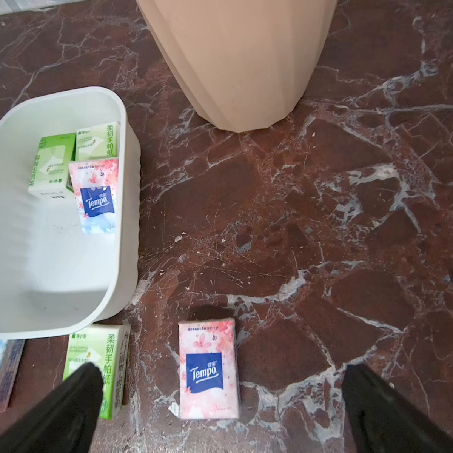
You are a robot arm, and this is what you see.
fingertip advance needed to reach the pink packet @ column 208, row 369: 3.4 inches
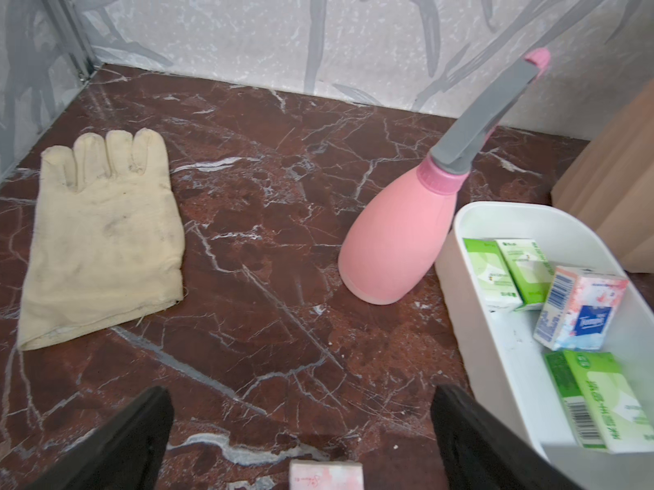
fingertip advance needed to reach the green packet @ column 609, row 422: 3.1 inches
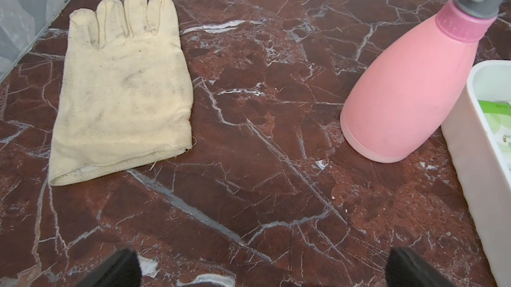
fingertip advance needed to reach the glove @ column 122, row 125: 6.9 inches
